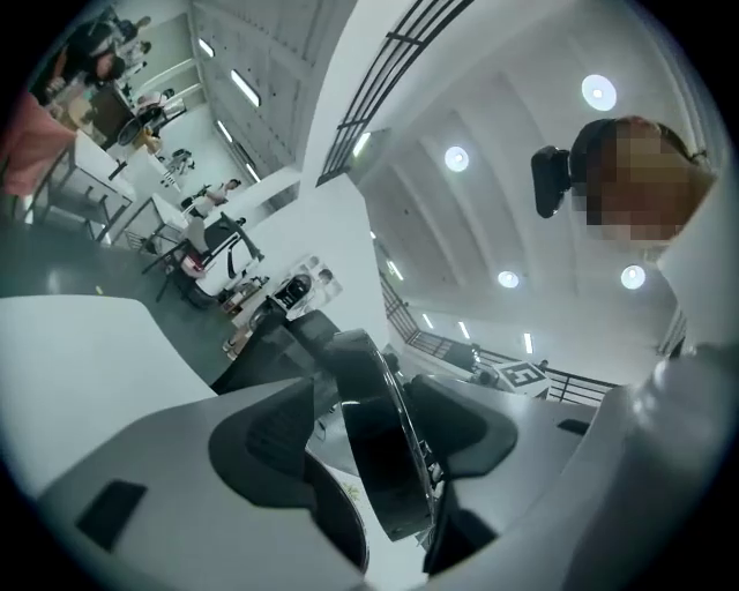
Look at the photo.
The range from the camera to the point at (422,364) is 6.1 meters.
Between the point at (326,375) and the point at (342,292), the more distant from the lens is the point at (342,292).
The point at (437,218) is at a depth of 6.6 meters.
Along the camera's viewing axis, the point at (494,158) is 3.6 meters out.
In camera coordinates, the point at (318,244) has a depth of 3.8 meters.
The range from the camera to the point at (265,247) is 3.4 meters.
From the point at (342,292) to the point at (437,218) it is 5.2 meters.
